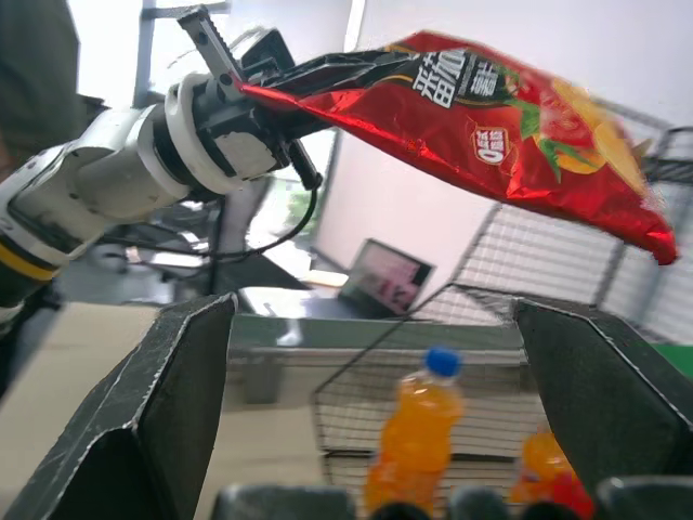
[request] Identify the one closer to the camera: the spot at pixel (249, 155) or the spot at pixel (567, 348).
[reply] The spot at pixel (567, 348) sits closer.
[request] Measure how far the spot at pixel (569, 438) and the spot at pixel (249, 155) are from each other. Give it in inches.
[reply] approx 8.5 in
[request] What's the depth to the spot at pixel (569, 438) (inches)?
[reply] About 3.2 in from the camera.
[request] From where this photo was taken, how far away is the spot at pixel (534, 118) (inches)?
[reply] 7.8 in or so.
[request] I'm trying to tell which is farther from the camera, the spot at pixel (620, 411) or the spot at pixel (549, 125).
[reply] The spot at pixel (549, 125).
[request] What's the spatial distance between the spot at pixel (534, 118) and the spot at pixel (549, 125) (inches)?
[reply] 0.3 in
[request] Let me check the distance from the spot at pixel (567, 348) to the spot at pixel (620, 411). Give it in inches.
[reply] 0.6 in or so.
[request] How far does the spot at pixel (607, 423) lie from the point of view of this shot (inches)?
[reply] Its depth is about 2.8 in.
